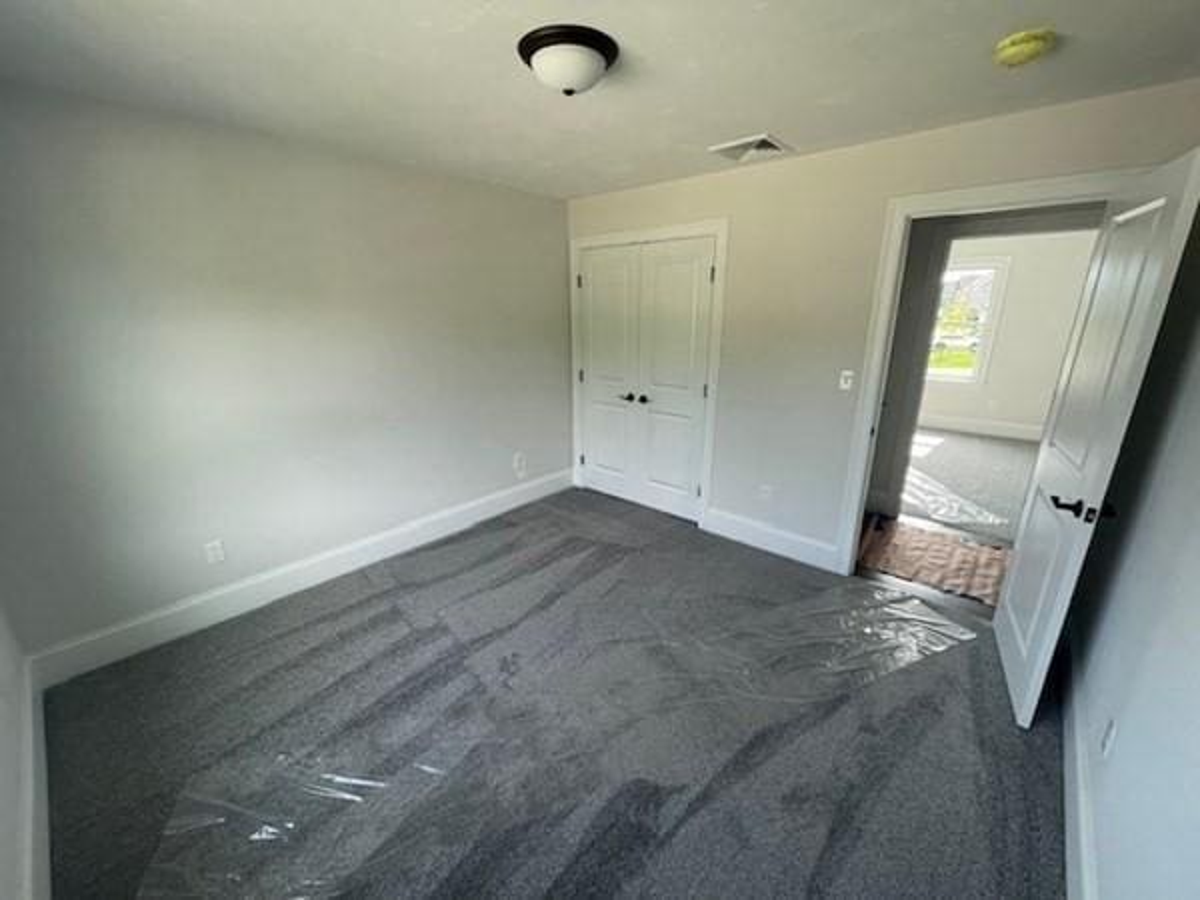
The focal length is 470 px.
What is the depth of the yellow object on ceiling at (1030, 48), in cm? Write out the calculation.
Edges: (994, 57), (1058, 35)
Physical size ≈ 20.7 cm
Size in the image = sqrt((1058 - 994)^2 + (57 - 35)^2) = 68 px
Distance from the camera = focal length * physical size / size in the image = 470 * 20.7 / 68 = 143.1 cm
